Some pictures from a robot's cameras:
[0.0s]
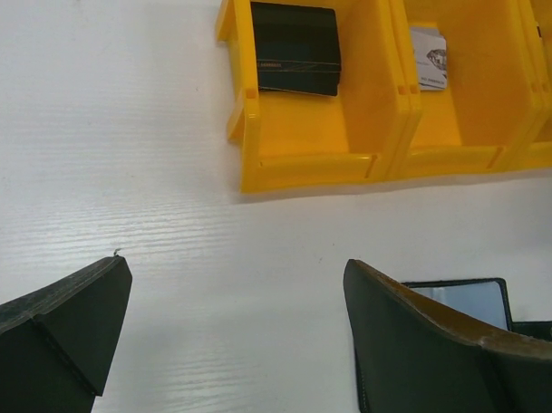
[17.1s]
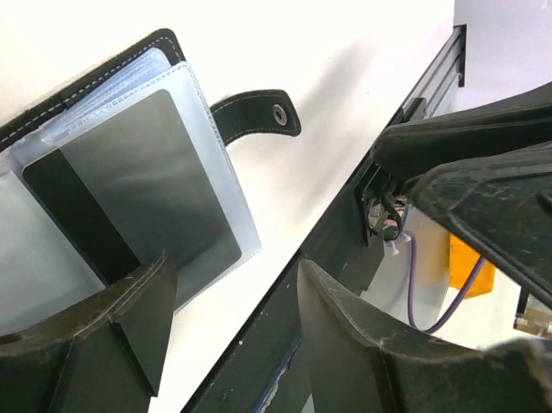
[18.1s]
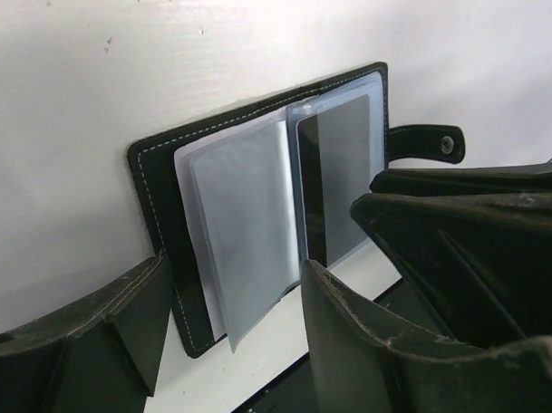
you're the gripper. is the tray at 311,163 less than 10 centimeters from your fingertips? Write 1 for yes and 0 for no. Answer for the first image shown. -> 0
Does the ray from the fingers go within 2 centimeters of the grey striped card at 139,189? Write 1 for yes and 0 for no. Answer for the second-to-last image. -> 0
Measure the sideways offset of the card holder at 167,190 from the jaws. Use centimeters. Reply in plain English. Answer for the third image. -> Something like 2.6 centimeters to the left.
